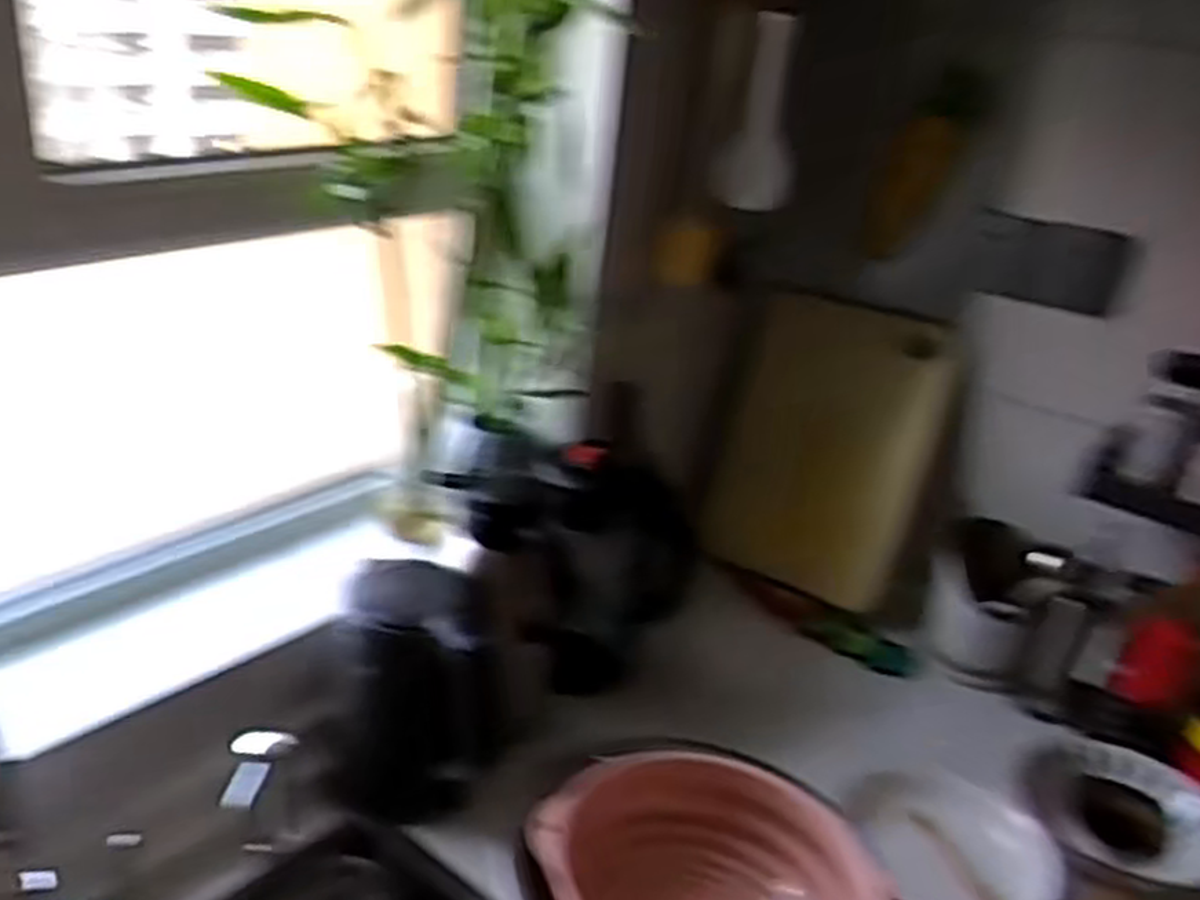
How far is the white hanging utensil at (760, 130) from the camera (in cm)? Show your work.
Opposite edges: (785, 12), (745, 214)
Actual size ~ 23.4 cm
Size in pixels = sqrt((785 - 745)**2 + (214 - 12)**2) = 206 px
Focal length ~ 1060 px
Depth = focal length * actual size / size in pixels = 1060 * 23.4 / 206 = 120.4 cm
